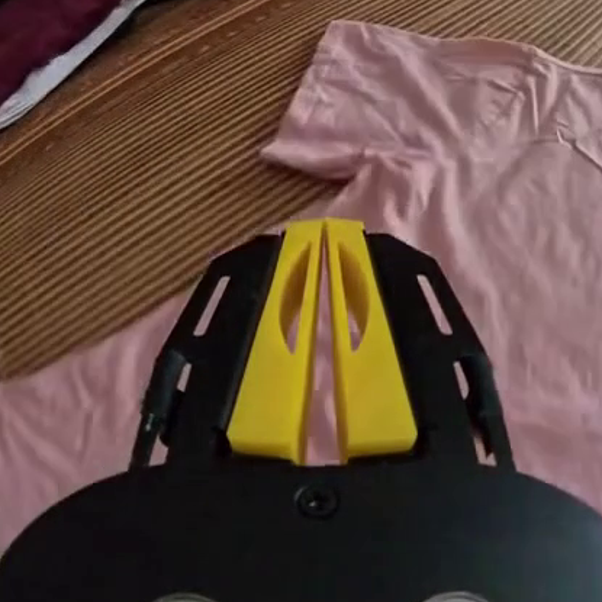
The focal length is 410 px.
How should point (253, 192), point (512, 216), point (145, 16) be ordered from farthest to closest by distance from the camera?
point (145, 16)
point (253, 192)
point (512, 216)

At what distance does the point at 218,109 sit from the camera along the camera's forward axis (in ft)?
1.497

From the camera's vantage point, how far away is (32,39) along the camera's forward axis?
1.595ft

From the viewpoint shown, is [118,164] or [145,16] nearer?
[118,164]

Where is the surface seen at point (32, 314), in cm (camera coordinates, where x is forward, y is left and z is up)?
(40.2, 29.1, -3.2)

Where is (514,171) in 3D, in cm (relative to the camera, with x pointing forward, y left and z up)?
(33.8, -20.2, 11.2)

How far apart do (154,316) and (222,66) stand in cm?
35.3

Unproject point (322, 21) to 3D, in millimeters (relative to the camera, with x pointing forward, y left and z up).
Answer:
(482, -29, 390)

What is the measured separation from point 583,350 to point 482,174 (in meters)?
0.181

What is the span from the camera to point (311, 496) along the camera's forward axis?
5.8cm

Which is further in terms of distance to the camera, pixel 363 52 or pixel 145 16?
pixel 145 16

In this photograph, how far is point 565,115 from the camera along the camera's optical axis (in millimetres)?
342

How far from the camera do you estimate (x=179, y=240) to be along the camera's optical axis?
0.400 meters

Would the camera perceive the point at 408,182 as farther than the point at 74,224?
No

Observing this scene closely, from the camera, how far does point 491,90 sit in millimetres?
371

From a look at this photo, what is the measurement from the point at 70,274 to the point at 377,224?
32.8cm

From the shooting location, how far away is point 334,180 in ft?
1.257

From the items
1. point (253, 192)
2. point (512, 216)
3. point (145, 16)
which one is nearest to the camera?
point (512, 216)

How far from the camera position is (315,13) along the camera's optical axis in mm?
490

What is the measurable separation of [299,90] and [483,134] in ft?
0.710

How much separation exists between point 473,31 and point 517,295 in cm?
36.0

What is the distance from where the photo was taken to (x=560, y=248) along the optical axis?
1.015ft

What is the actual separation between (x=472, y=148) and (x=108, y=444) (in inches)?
17.04
